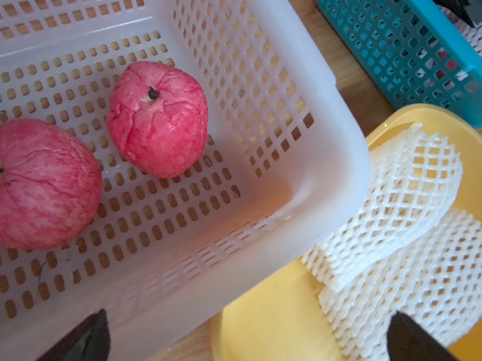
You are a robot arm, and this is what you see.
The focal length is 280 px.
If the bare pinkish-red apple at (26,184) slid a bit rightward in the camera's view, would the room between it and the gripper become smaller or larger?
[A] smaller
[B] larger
A
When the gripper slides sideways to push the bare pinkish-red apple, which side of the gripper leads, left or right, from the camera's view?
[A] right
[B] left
B
